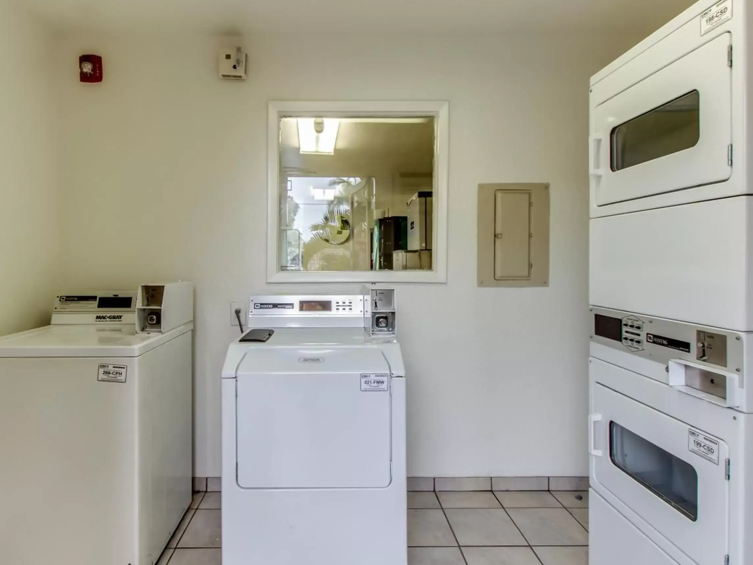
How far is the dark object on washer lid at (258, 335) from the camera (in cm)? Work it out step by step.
Edge pixels: (239, 340), (273, 330)
Actual size ≈ 16.3 cm
Size in the image = √((273 - 239)² + (340 - 330)²) = 35 px
Focal length ≈ 440 px
Depth = focal length × actual size / size in the image = 440 × 16.3 / 35 = 204.9 cm
